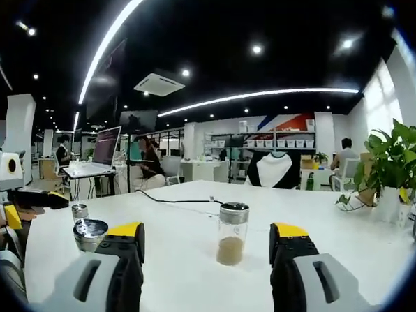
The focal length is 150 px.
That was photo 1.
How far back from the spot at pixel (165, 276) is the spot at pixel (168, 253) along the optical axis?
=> 7.6 centimeters.
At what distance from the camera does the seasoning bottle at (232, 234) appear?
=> 23.4 centimeters.
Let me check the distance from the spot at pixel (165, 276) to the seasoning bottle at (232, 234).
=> 14.8 centimeters.
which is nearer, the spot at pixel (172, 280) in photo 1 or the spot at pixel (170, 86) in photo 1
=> The spot at pixel (172, 280) in photo 1.
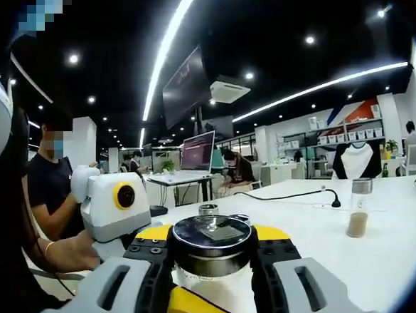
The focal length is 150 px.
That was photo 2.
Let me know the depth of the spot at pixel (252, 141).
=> 567.8 centimeters.
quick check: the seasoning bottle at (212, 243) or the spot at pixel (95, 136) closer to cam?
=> The seasoning bottle at (212, 243).
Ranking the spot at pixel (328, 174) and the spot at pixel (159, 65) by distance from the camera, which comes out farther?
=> The spot at pixel (328, 174).
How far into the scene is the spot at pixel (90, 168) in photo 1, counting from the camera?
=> 65.7 centimeters.
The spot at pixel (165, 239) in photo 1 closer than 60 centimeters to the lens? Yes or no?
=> Yes.
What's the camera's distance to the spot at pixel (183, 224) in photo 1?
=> 41.7 centimeters.
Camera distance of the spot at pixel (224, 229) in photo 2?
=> 9.9 centimeters.
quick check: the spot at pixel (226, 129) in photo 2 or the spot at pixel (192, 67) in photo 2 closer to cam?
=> The spot at pixel (192, 67) in photo 2.
